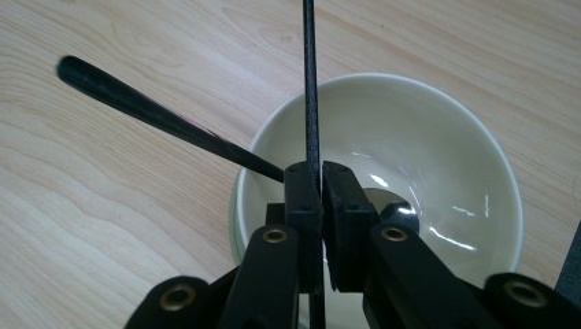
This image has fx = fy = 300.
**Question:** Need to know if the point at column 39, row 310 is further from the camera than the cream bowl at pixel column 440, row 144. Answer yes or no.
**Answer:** Yes

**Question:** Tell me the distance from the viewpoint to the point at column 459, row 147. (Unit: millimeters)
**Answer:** 148mm or so.

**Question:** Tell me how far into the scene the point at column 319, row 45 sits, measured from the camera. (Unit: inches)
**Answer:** Approximately 9.3in.

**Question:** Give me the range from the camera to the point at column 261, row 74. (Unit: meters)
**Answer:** The camera is 0.229m from the point at column 261, row 74.

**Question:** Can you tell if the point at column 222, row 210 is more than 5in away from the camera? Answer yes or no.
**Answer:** Yes

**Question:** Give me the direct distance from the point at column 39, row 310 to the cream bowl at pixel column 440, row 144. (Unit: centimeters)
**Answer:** About 25.9cm, straight-line.

